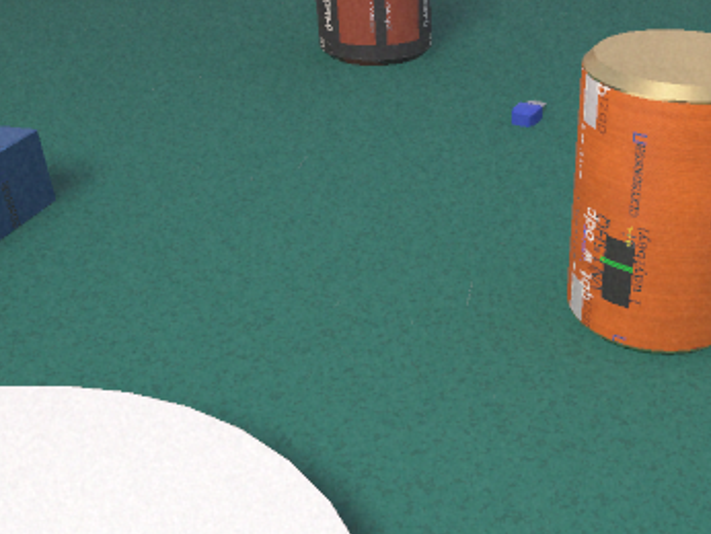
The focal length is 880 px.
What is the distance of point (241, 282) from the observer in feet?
1.312

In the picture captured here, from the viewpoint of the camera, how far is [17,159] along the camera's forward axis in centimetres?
45.0

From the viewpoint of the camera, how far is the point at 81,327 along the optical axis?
379mm

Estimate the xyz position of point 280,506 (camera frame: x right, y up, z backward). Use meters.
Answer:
(-0.020, -0.069, -0.262)

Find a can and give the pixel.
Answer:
(670,185)

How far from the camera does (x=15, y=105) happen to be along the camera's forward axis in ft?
1.982

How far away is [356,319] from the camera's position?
36.8 centimetres

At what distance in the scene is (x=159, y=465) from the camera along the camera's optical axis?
0.285 meters

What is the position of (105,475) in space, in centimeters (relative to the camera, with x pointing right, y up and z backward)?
(-7.3, -6.3, -28.6)

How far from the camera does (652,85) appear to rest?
280mm

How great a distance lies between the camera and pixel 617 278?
0.319 m
